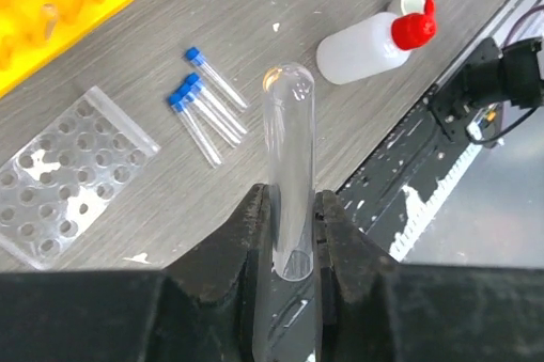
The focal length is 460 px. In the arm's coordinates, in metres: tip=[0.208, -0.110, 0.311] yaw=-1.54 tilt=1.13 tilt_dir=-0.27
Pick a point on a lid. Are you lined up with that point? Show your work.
Lid: pixel (415, 27)
Spot straight below the gripper: (111, 209)
Offset right in the picture ≈ 0.235 m
Offset up in the picture ≈ 0.172 m
Picture right, in the arm's axes = (cos(yaw), sin(yaw)) = (cos(-1.54), sin(-1.54)) = (0.031, -1.000)
Picture up, in the arm's axes = (-sin(yaw), cos(yaw)) = (1.000, 0.031)
Move = offset right × picture right + offset up × picture up = 0.235 × (0.031, -1.000) + 0.172 × (1.000, 0.031) = (0.179, -0.230) m
Goal = tip + move = (0.208, -0.110) + (0.179, -0.230) = (0.387, -0.340) m
Distance to move = √(0.179² + (-0.230)²) = 0.291 m
Lined up (within 0.02 m)? 0.291 ≥ 0.02, so no
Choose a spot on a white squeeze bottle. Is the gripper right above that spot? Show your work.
White squeeze bottle: pixel (371, 46)
Spot straight below the gripper: (111, 209)
Offset right in the picture ≈ 0.223 m
Offset up in the picture ≈ 0.166 m
Picture right, in the arm's axes = (cos(yaw), sin(yaw)) = (cos(-1.54), sin(-1.54)) = (0.031, -1.000)
Picture up, in the arm's axes = (-sin(yaw), cos(yaw)) = (1.000, 0.031)
Move = offset right × picture right + offset up × picture up = 0.223 × (0.031, -1.000) + 0.166 × (1.000, 0.031) = (0.173, -0.218) m
Goal = tip + move = (0.208, -0.110) + (0.173, -0.218) = (0.381, -0.328) m
Distance to move = √(0.173² + (-0.218)²) = 0.278 m
Lined up (within 0.02 m)? 0.278 ≥ 0.02, so no
